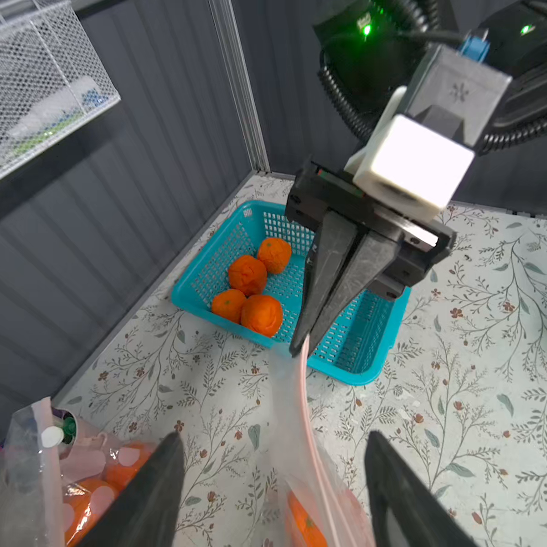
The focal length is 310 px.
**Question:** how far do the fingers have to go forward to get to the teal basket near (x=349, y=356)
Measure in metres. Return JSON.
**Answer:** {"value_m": 0.322}

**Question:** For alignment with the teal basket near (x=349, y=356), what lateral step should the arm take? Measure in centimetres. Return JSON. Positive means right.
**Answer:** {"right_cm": 12.5}

